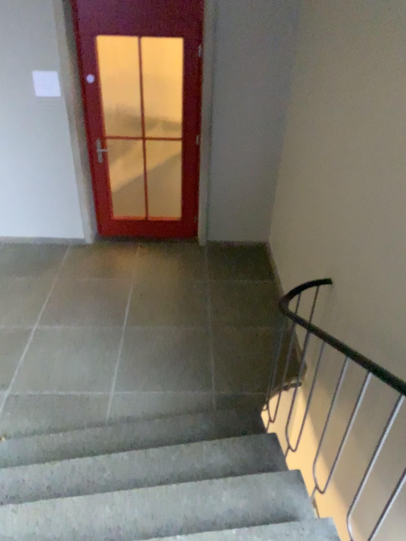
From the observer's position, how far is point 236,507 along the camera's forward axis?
2.06 metres

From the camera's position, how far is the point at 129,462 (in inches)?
94.6

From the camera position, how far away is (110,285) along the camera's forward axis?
422 centimetres

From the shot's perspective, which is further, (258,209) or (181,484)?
(258,209)

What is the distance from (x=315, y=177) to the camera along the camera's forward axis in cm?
315

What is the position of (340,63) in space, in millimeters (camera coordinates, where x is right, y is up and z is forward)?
(821, 1196, 2627)

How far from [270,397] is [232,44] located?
9.39ft

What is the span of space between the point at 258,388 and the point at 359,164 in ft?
5.62

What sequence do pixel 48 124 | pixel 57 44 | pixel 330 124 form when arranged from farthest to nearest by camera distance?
1. pixel 48 124
2. pixel 57 44
3. pixel 330 124

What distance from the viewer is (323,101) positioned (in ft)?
9.70

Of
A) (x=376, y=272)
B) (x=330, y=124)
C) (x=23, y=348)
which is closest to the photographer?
(x=376, y=272)

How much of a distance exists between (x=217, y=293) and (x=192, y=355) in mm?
818

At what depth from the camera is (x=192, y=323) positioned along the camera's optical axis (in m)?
3.81

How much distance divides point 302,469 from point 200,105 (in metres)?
3.10

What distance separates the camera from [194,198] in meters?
4.65

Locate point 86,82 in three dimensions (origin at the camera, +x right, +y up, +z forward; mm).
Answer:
(-1053, 1663, 4035)

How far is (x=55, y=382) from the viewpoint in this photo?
3.21m

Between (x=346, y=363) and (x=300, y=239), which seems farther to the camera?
(x=300, y=239)

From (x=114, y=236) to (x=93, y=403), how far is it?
7.25ft

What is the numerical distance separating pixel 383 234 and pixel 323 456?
3.83 feet

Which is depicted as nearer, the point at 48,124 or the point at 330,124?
the point at 330,124

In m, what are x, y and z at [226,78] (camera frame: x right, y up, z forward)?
(0.21, 1.64, 3.89)

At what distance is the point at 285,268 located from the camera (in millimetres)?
4008
